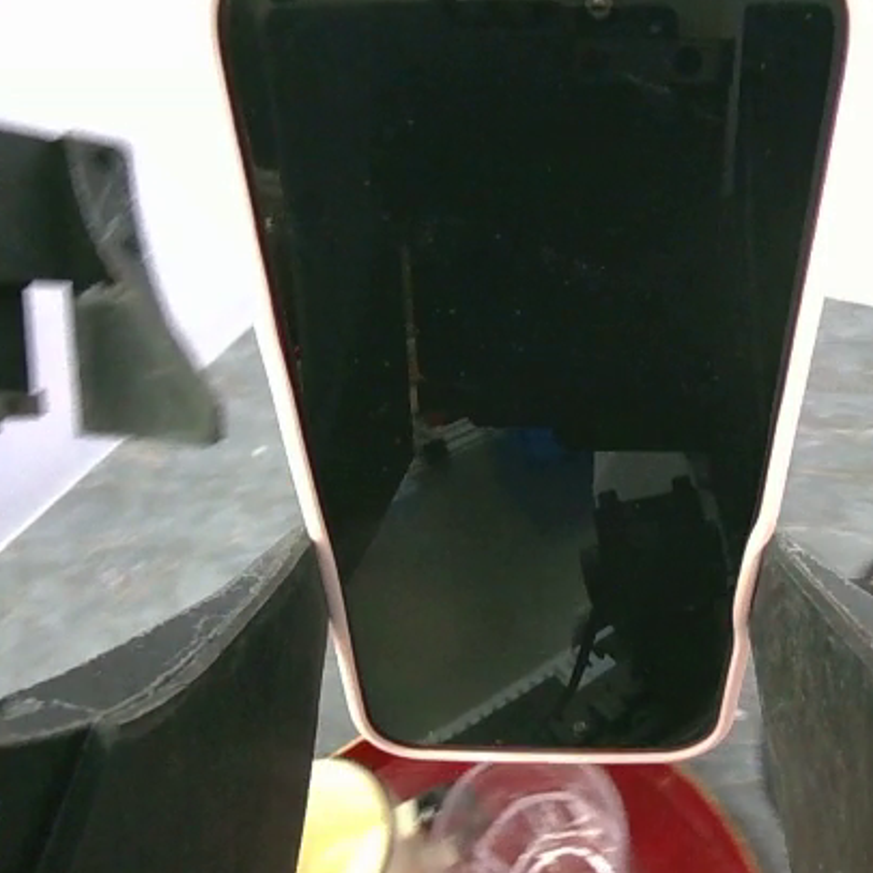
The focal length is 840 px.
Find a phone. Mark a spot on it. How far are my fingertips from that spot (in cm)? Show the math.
Where the fingertips would meet: at (546, 549), depth ≈ 14.9 cm
Phone: at (534, 151), depth ≈ 10.1 cm
Forward = object depth - fingertip depth = 10.1 - 14.9 = -4.8 cm
Right of the fingertips ≈ -0.1 cm
Down from the fingertips ≈ -5.5 cm
Total distance = √(forward² + right² + down²) = √((-4.8)² + (-0.1)² + (-5.5)²) = 7.3 cm
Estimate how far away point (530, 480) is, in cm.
13.2
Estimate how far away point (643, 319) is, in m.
0.115
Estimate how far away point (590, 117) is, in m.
0.099
